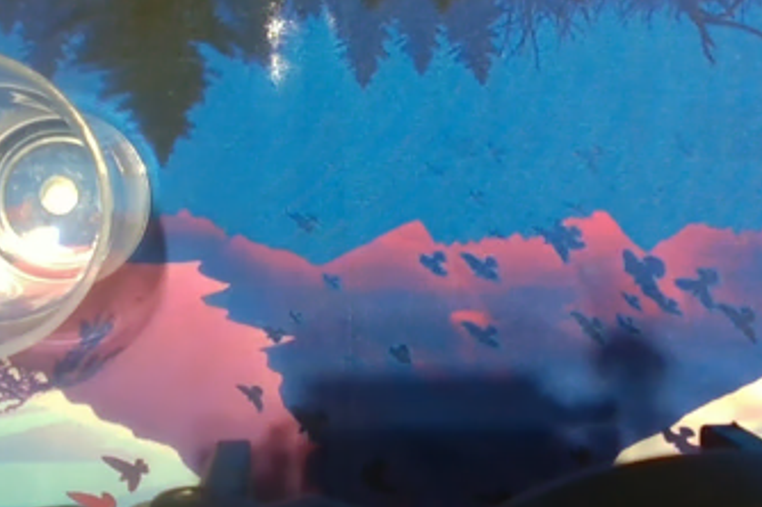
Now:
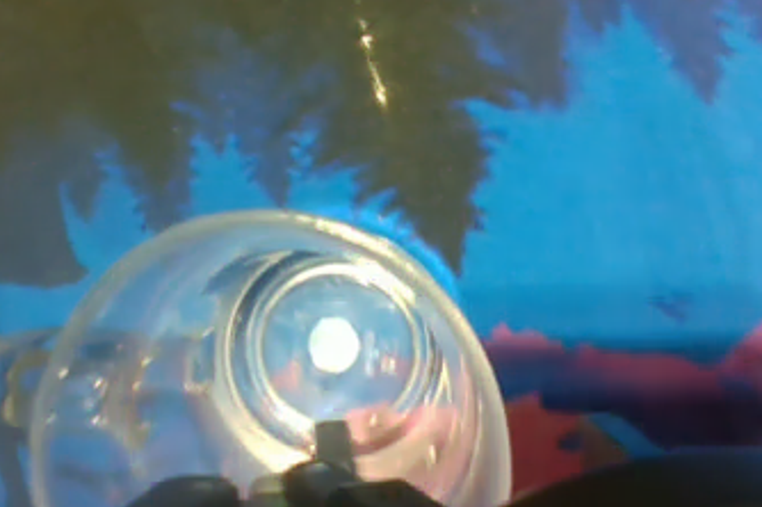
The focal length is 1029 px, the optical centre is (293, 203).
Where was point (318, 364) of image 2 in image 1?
[44, 206]
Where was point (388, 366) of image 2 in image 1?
[93, 220]
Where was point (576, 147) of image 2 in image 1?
[267, 95]
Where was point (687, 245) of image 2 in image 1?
[325, 182]
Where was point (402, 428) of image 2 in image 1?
[95, 267]
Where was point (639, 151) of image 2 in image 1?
[309, 109]
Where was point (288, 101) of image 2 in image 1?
[68, 9]
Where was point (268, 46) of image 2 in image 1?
out of view
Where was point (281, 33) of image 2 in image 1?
out of view
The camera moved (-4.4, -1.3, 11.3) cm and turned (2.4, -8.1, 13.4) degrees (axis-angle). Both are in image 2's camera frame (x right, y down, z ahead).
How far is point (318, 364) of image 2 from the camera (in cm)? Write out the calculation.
Same point in image 1: (44, 206)
Lens distortion: small
With the camera's turn undone = (44, 206) rotated by (-2.4, 8.1, -13.4) degrees = (204, 288)
Shift in x = 204 - 318 = -114 px
Pixels from centre = 204 - 293 = -89 px
Depth = (focal length * move right - pixels from centre * move ahead) / shift = (1029 * (-4.4) - (-89) * 11.3) / (-114) = (-4527.6 - (-1005.7)) / (-114) = -3521.9 / (-114) = 30.9 cm
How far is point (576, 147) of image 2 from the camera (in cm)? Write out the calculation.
Same point in image 1: (267, 95)
Lens distortion: small
With the camera's turn undone = (267, 95) rotated by (-2.4, 8.1, -13.4) degrees = (392, 130)
Shift in x = 392 - 576 = -184 px
Pixels from centre = 392 - 293 = 99 px
Depth = (focal length * move right - pixels from centre * move ahead) / shift = (1029 * (-4.4) - 99 * 11.3) / (-184) = (-4527.6 - 1118.7) / (-184) = -5646.3 / (-184) = 30.7 cm
